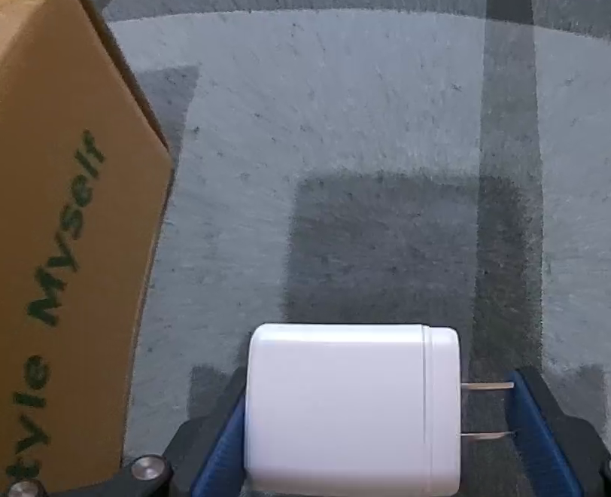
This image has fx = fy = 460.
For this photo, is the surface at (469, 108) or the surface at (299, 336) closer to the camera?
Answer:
The surface at (299, 336)
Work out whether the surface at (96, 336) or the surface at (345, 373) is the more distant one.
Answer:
The surface at (96, 336)
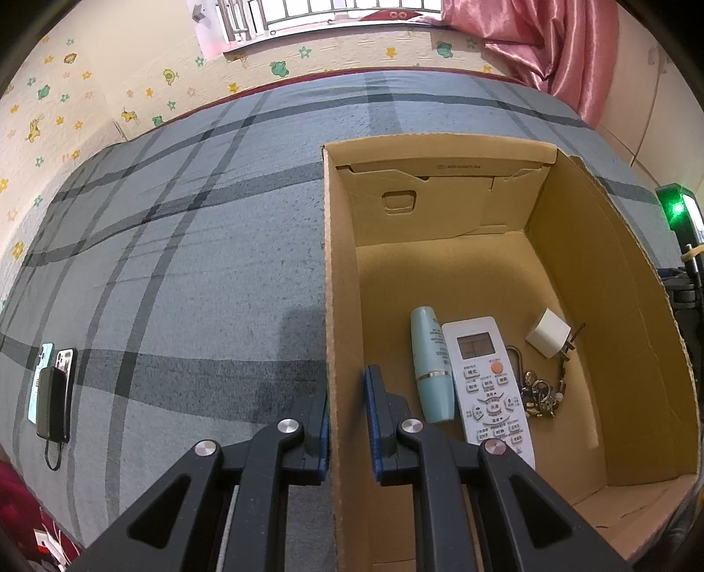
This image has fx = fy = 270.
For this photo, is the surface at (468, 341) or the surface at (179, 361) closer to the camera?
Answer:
The surface at (468, 341)
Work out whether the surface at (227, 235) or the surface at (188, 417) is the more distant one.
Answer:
The surface at (227, 235)
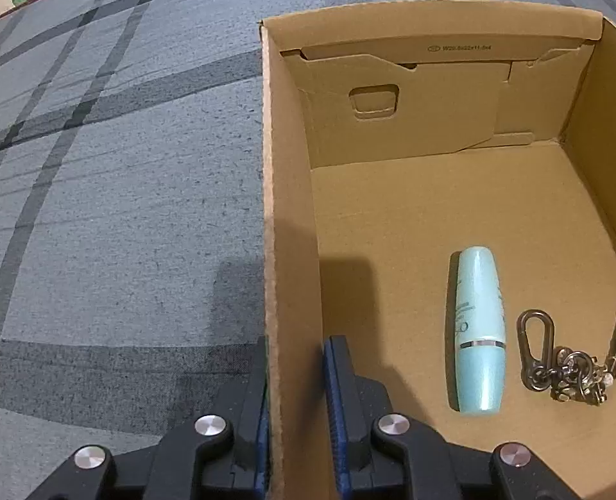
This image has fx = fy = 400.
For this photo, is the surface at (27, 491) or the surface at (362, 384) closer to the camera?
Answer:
The surface at (362, 384)
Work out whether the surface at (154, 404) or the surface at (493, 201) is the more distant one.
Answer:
The surface at (493, 201)
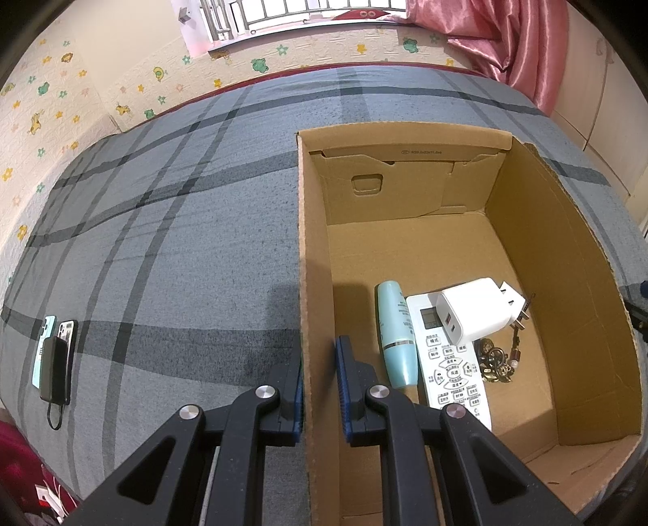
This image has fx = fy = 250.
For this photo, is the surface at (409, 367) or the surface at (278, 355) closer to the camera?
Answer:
The surface at (409, 367)
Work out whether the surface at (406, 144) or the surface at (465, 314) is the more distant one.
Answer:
The surface at (406, 144)
